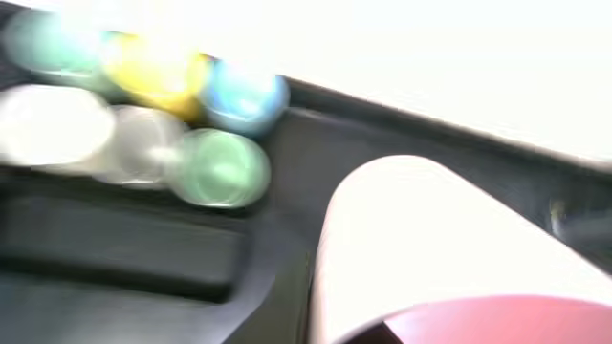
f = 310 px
> The surface at (399, 110) closer than the surface at (135, 42)? (Y/N)
N
> Depth reading at the stored cups at pixel (219, 167)?
32.1 centimetres
> Tell me the distance from the viewpoint to the surface at (25, 181).
33.7 centimetres
> Tell me the distance between the stored cups at pixel (219, 167) and the surface at (25, 181).
22.0 centimetres
> I'd like the distance from the camera to the surface at (229, 246).
37.3 centimetres
> Give the depth of the surface at (313, 164) relative to the camera.
43.8 centimetres
